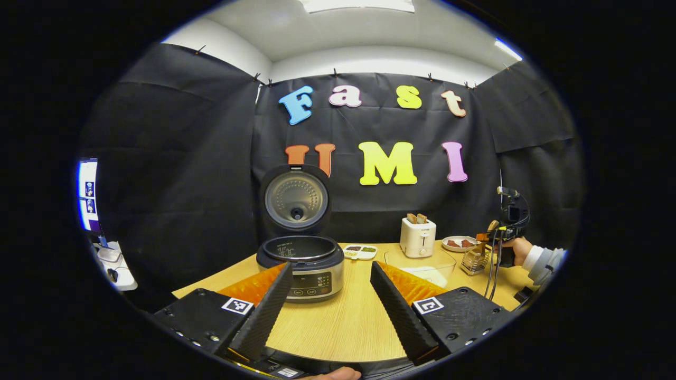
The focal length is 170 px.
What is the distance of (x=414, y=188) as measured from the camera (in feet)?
3.003

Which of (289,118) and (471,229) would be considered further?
(289,118)

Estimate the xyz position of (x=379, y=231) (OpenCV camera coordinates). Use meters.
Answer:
(0.240, 0.257, 0.923)

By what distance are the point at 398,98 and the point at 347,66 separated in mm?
644

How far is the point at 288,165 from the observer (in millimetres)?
467

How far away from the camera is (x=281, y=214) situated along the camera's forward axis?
50.7 cm

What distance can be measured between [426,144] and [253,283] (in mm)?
1137

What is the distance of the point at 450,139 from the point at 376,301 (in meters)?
1.138

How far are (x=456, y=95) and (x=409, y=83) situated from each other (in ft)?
1.405

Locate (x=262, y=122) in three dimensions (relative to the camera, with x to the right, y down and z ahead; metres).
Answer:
(-0.576, -0.601, 1.092)

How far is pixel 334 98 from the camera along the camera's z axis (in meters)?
1.066

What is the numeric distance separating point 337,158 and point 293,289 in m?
0.852

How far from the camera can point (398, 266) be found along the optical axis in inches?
20.53

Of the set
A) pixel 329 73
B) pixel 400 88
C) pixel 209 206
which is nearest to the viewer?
pixel 209 206

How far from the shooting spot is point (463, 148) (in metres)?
0.874

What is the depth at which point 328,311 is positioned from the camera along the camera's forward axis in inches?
11.60

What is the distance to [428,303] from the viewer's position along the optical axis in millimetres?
63

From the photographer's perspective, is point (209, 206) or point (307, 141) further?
point (307, 141)

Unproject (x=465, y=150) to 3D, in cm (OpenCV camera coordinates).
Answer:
(87.2, -32.5, 87.2)

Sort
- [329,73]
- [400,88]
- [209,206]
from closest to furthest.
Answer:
[209,206]
[400,88]
[329,73]

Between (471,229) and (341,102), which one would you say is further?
(341,102)

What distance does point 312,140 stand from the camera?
104.5 centimetres

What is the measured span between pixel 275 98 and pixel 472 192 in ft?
5.500
